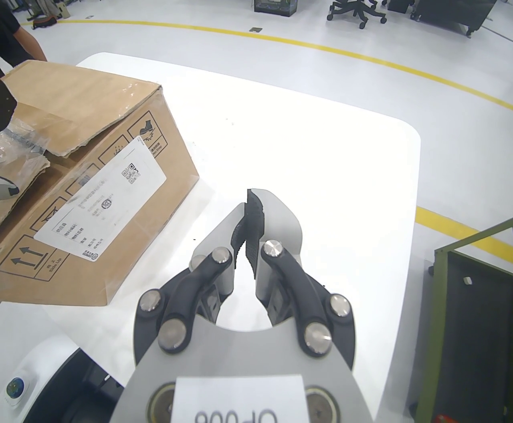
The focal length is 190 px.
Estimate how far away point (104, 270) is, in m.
0.23
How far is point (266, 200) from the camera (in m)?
0.11
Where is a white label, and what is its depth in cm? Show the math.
Pixel: (100, 196)
Opposite edges: (62, 250), (149, 150)
Size in the image = √((149 − 62)² + (250 − 150)²) = 133 px
Physical size ≈ 12.9 cm
Depth = focal length × physical size / size in the image = 190 × 12.9 / 133 = 18.4 cm
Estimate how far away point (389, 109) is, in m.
1.30
